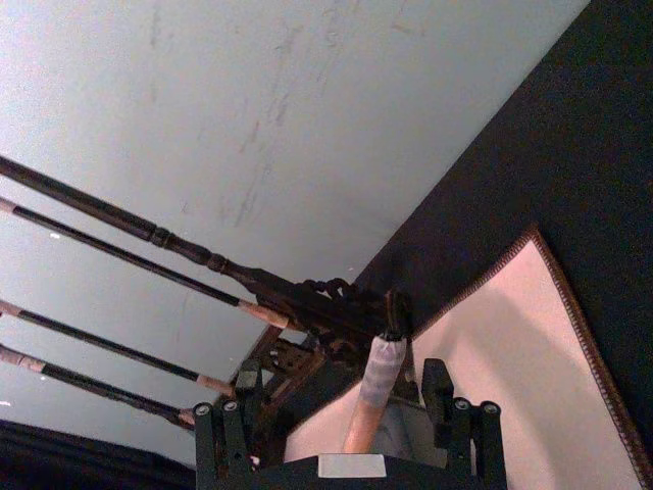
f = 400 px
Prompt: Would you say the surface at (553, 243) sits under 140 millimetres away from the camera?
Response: Nope

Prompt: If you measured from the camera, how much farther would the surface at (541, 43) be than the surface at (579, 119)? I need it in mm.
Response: 63 millimetres

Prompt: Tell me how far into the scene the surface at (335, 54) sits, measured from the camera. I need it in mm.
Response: 330 millimetres

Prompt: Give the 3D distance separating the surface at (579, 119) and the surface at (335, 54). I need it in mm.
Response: 188 millimetres

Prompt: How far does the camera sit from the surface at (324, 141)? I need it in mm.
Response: 383 millimetres

